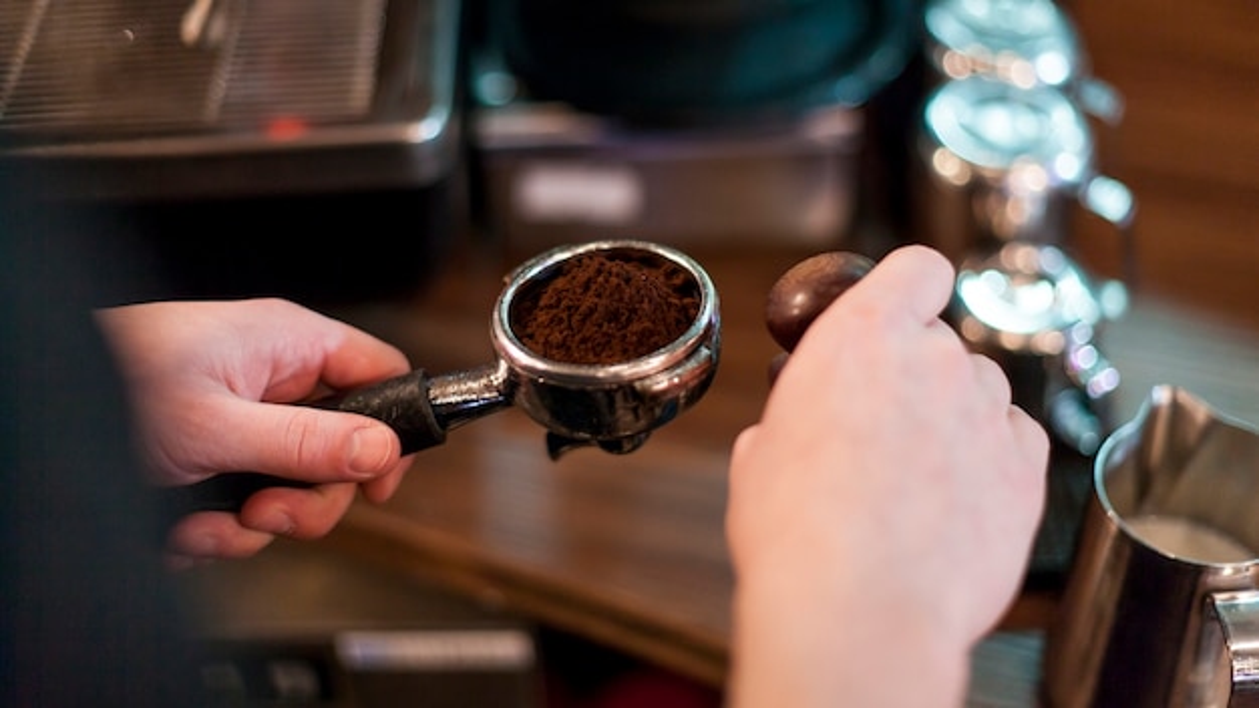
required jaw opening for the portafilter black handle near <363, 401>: 1 inch
